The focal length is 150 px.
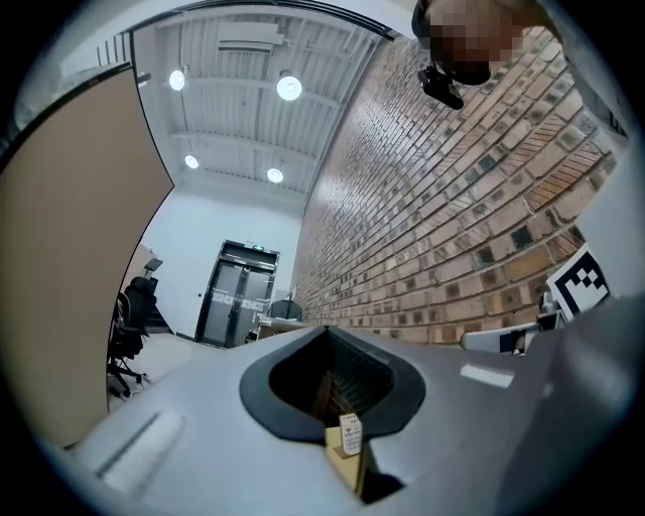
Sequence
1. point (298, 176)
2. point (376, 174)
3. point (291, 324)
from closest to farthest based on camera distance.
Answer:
point (291, 324) < point (376, 174) < point (298, 176)

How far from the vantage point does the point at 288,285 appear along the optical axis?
4290 mm

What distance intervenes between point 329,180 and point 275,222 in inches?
116.01

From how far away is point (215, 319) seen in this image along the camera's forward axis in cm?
331.1

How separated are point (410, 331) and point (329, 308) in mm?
817

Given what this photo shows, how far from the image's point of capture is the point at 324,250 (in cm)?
174.5

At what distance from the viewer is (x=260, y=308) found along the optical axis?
12.578ft

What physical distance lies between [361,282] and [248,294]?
153.13 inches

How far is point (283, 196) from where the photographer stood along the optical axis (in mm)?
5304

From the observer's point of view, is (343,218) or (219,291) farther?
(219,291)

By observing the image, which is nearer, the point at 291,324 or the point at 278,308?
the point at 291,324

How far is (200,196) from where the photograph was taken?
4.13 meters

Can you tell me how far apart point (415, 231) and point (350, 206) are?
805 millimetres

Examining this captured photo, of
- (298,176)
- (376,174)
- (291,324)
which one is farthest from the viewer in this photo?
(298,176)

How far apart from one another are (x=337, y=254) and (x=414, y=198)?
83.6 centimetres

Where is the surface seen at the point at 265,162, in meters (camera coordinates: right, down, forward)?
(-1.918, -3.044, 4.343)

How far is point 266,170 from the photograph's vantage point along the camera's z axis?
4636mm

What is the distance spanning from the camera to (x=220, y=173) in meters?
4.61

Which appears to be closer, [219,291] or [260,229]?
[219,291]

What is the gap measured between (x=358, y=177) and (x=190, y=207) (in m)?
5.44

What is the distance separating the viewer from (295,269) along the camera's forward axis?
150.72 inches

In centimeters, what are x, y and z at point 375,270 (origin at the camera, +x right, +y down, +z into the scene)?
(26.0, 7.6, 75.0)

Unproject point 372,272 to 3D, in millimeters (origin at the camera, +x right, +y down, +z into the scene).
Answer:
(251, 88, 771)
